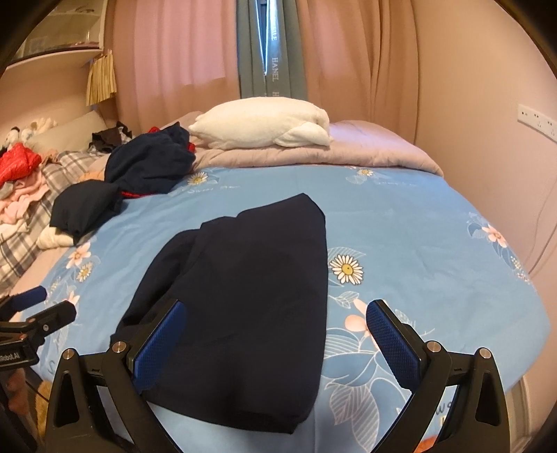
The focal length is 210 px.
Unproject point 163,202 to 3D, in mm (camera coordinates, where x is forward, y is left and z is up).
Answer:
(606, 359, 116)

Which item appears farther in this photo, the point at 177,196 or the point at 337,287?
the point at 177,196

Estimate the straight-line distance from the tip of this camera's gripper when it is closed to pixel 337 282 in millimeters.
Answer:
229

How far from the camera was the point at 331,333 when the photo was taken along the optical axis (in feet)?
0.867

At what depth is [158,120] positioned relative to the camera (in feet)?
4.064

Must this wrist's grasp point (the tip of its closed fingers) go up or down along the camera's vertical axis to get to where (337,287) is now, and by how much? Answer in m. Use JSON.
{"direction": "down", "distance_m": 0.040}

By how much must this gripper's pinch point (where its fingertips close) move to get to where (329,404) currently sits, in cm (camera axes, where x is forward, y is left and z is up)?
(5.8, -5.8, -15.2)

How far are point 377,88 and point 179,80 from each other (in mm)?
1396

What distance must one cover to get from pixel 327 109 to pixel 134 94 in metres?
1.446

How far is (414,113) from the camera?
1.173 m

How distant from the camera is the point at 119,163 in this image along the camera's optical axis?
601 mm

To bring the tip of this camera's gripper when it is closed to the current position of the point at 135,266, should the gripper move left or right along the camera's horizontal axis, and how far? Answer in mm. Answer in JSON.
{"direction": "left", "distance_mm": 305}

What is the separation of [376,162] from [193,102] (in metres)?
1.288

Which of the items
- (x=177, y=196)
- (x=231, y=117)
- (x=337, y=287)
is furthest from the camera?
(x=231, y=117)

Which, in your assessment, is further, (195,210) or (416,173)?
(416,173)

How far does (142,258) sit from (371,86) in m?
1.611

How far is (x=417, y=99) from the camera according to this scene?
3.592 ft

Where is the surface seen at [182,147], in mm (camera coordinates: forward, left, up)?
(634, 321, 312)

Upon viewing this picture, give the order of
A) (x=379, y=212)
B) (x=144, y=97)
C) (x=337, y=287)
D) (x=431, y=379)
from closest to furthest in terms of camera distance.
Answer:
1. (x=431, y=379)
2. (x=337, y=287)
3. (x=379, y=212)
4. (x=144, y=97)

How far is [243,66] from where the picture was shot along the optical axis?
1049mm

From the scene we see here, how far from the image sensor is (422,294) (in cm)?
29.2

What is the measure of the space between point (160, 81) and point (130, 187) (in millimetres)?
1093

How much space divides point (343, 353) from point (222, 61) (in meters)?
1.632

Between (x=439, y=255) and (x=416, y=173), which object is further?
(x=416, y=173)

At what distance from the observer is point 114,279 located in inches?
14.00

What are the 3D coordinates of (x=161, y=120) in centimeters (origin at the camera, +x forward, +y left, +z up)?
(124.3, 85.6, 88.6)

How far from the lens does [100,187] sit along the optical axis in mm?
509
